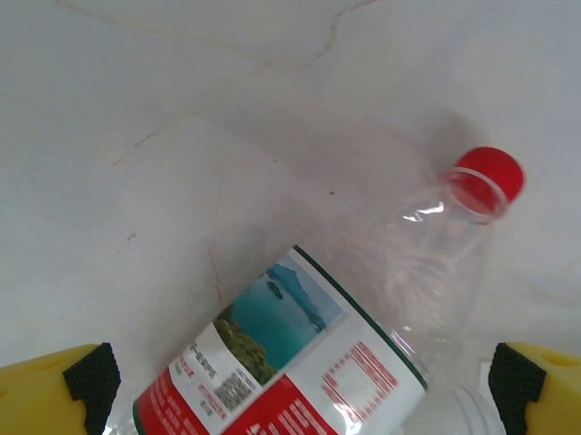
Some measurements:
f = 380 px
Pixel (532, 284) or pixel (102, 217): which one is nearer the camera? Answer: It looks like pixel (102, 217) is nearer.
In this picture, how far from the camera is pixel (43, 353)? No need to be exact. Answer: The camera is 17 centimeters from pixel (43, 353).
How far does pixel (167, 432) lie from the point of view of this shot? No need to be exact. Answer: Roughly 14 centimeters from the viewpoint.
